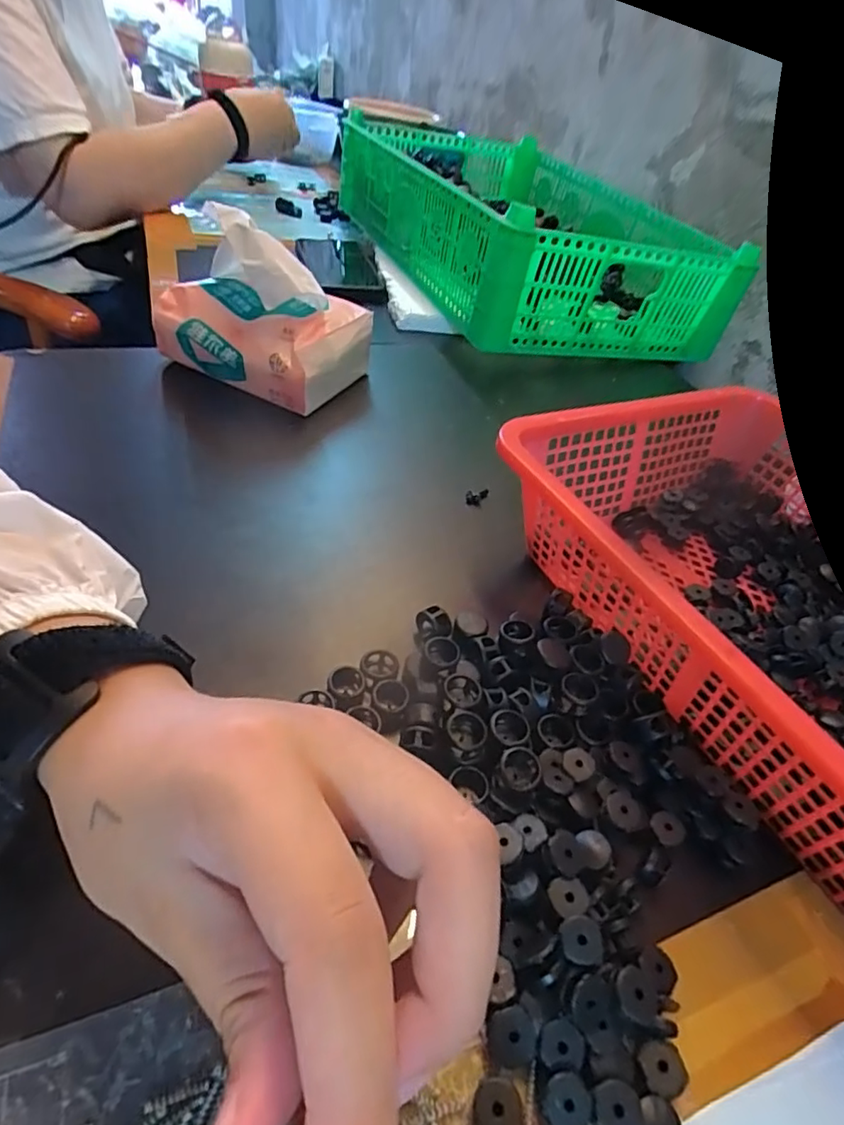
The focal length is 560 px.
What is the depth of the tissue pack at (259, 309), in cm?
41.4
